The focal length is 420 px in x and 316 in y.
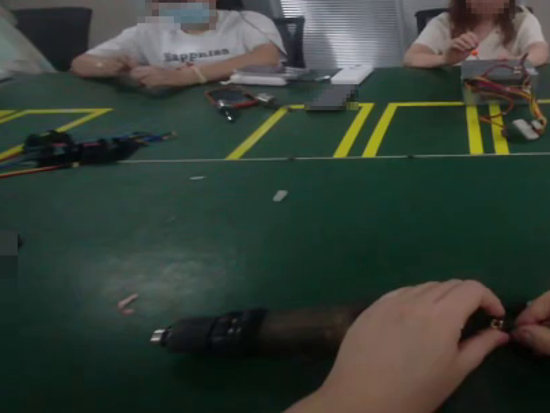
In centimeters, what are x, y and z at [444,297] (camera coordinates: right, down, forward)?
(11.6, 8.8, 30.6)

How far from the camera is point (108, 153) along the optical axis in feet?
2.798

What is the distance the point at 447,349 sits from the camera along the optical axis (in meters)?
0.294

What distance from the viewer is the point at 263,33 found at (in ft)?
4.103

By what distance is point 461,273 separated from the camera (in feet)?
1.333

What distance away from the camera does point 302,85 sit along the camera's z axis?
3.430ft

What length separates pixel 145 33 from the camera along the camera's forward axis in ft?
4.658

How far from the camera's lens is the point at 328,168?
0.655 metres

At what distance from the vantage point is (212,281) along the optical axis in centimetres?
50.5

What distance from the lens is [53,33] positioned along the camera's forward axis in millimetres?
1923
